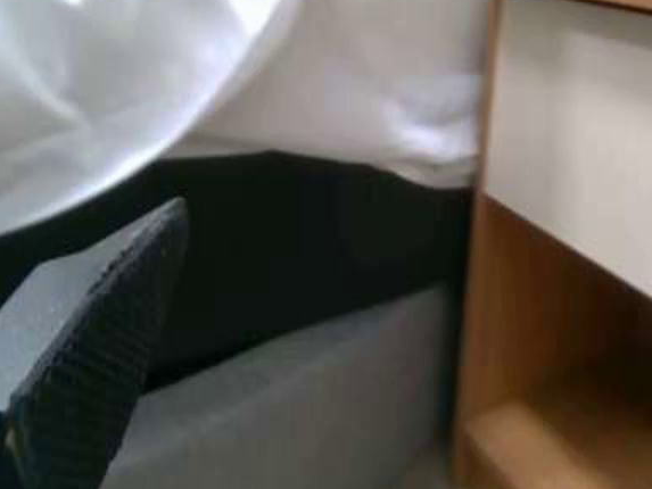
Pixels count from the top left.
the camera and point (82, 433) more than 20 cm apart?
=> no
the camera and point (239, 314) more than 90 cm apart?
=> no
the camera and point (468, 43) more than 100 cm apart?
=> no
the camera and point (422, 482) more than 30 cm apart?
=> yes
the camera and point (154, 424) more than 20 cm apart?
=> yes
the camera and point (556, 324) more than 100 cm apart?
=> no
